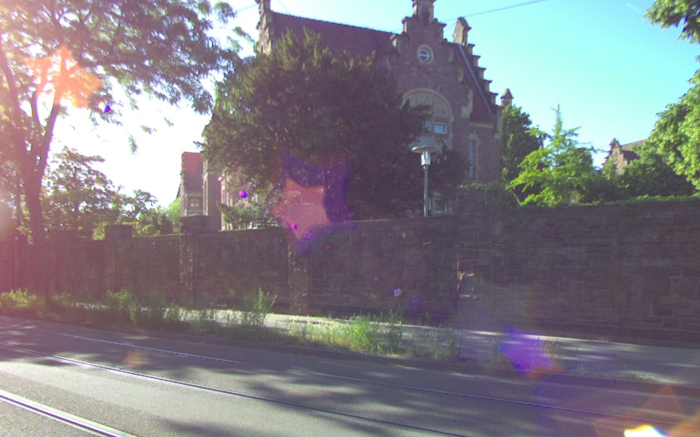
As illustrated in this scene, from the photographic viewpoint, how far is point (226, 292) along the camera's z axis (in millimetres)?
15118

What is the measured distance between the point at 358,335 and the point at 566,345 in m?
3.33

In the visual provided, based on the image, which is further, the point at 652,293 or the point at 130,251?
the point at 130,251

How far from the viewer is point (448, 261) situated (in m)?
10.8

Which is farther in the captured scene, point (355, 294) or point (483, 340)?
point (355, 294)

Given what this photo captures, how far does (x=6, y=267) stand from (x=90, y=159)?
21687 mm

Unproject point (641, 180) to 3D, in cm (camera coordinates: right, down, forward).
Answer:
(3874, -482, 7087)

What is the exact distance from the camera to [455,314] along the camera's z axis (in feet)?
35.1

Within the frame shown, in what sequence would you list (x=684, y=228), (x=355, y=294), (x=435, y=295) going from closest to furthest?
(x=684, y=228), (x=435, y=295), (x=355, y=294)

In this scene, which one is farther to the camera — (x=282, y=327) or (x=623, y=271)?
(x=282, y=327)

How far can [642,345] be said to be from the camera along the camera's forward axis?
8347 millimetres

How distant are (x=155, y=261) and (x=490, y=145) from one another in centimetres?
2749

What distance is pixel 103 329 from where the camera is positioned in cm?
1215

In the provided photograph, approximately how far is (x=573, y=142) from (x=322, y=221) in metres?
38.8

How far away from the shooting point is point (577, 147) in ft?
155

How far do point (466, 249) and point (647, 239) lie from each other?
3169 millimetres

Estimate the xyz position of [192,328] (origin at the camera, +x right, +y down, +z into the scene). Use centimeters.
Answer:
(-331, 224, 1094)

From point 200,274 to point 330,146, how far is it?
5723mm

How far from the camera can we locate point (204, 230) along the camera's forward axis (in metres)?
16.5

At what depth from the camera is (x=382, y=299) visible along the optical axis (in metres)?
11.8

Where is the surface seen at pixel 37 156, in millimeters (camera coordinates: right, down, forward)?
(-8791, -1695, 14899)

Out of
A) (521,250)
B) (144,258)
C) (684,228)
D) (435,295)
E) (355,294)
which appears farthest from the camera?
(144,258)

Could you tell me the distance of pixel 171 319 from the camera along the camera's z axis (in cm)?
1091
